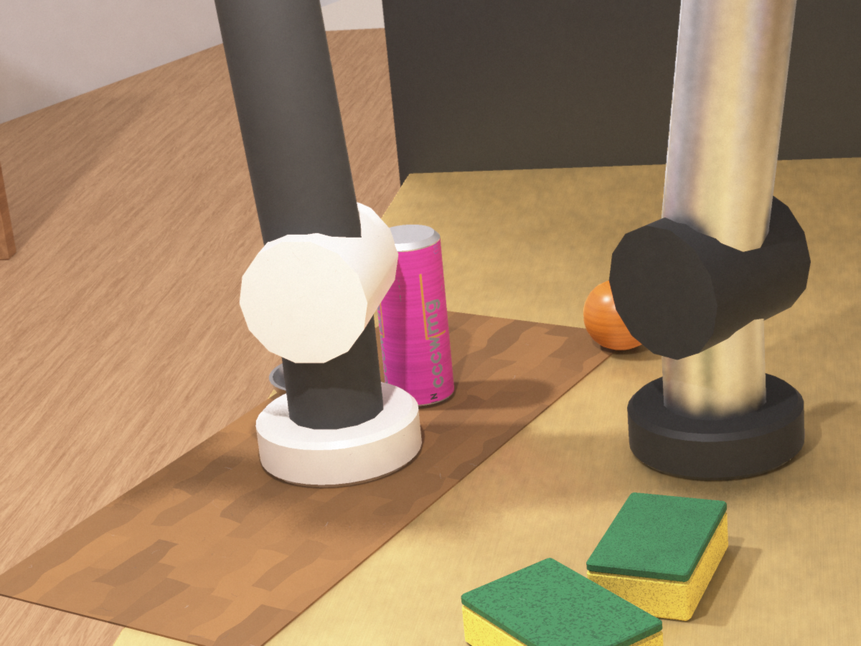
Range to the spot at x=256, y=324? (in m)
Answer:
1.29
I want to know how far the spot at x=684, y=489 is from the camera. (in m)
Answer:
1.27
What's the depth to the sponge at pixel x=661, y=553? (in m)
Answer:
1.12
